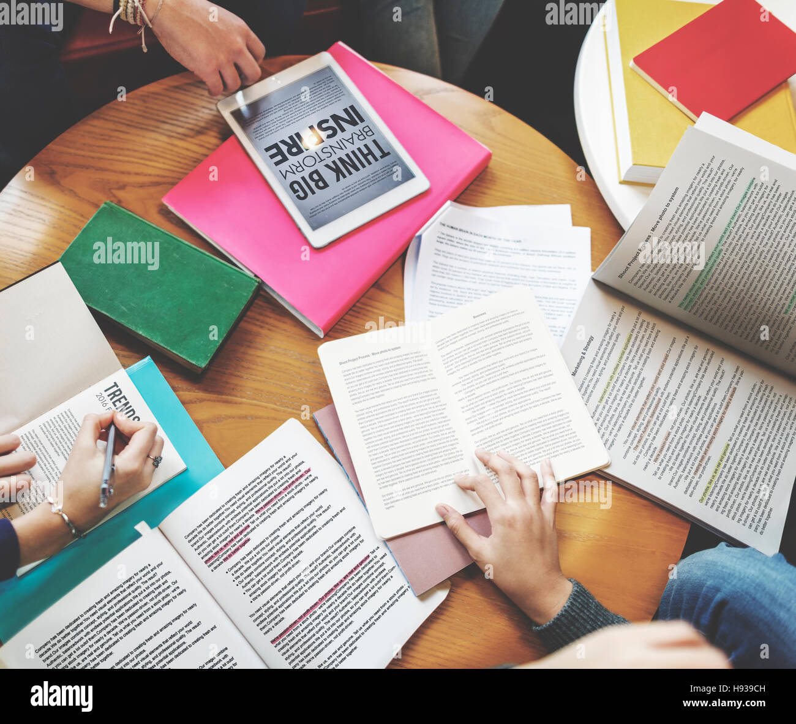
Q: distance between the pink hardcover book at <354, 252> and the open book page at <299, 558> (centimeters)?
It comes to 33.7 centimeters.
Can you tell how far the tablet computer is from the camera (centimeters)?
78.1 centimeters or so.
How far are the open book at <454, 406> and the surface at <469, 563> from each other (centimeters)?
roughly 16.2 centimeters
